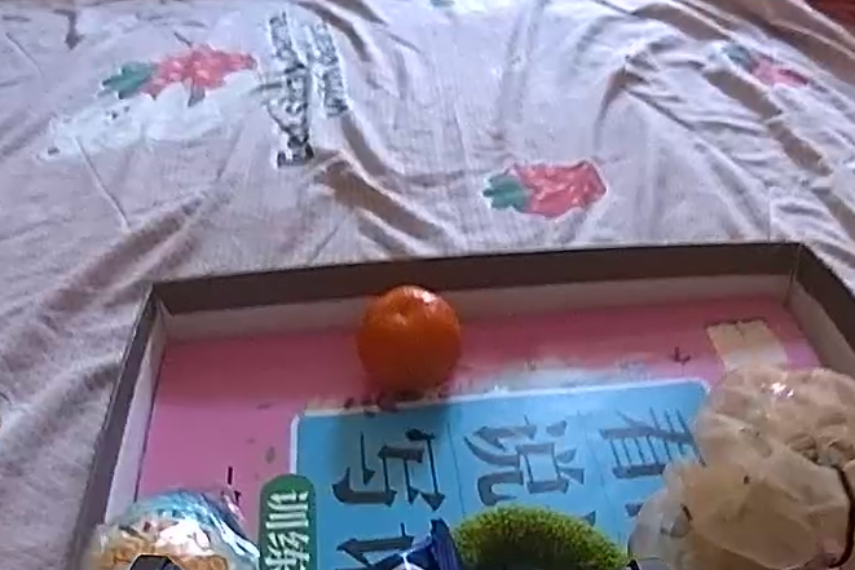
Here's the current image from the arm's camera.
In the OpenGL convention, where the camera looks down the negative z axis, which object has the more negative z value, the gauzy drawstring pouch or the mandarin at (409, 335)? the mandarin
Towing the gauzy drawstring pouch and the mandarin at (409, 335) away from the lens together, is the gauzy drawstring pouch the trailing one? yes
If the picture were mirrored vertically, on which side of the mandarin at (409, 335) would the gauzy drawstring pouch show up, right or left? right
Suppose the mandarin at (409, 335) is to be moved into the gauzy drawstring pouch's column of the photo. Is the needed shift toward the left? no
